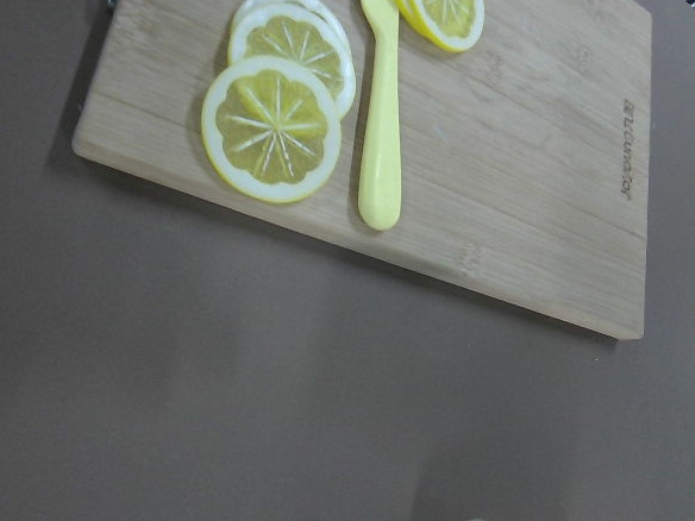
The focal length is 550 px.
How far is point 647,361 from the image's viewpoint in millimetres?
370

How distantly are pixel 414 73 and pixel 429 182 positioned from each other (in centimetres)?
5.7

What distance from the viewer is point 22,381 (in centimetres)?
19.2

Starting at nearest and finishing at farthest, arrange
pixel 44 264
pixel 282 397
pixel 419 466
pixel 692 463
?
pixel 44 264 → pixel 282 397 → pixel 419 466 → pixel 692 463

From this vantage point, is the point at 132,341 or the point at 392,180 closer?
the point at 132,341

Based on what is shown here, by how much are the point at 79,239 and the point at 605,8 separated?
362 millimetres

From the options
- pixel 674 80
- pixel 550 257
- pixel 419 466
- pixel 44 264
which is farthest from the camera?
pixel 674 80

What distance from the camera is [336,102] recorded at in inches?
9.60

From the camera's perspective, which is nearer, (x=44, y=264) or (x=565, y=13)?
(x=44, y=264)

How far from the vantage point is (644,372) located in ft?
1.204

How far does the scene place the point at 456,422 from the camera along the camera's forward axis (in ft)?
0.932

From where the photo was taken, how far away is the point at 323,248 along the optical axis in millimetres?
260

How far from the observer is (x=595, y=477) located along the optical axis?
0.329 meters

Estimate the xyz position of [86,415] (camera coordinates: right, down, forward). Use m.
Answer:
(-0.095, 0.057, 0.200)

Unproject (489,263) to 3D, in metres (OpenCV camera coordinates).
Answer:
(0.074, 0.002, 0.289)

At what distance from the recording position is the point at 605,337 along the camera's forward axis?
352 mm

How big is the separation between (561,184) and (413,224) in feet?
0.372

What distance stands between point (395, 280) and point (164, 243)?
0.114m

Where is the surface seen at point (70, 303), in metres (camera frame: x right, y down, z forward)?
(-0.103, 0.016, 0.203)

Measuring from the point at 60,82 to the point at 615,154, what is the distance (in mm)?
319

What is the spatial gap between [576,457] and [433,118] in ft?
0.691

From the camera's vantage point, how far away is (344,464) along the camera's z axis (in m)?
0.249

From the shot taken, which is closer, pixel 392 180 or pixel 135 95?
pixel 135 95
